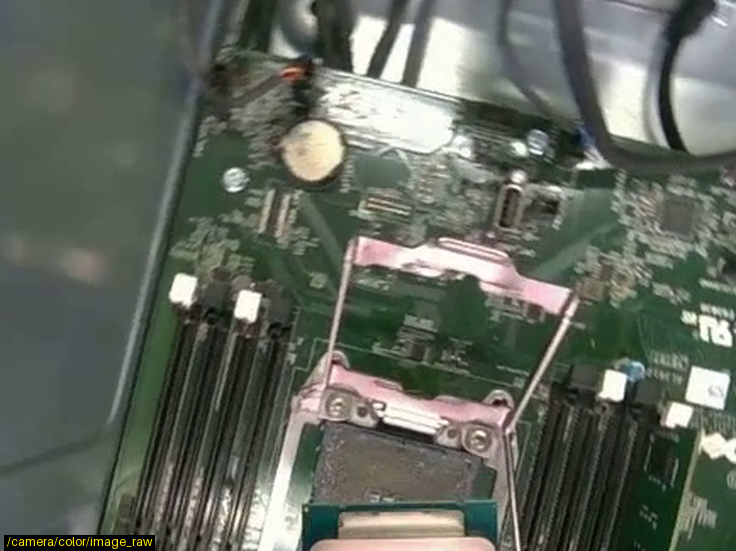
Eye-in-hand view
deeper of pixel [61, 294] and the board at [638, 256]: The board at [638, 256].
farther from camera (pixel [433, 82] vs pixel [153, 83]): Pixel [433, 82].
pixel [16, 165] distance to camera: 136 mm.
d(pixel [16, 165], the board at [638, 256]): 187 mm.
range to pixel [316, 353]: 225 mm.
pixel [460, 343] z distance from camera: 225 mm.
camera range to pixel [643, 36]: 249 mm.
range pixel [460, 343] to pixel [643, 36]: 131 mm.
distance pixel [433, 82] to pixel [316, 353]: 107 mm.
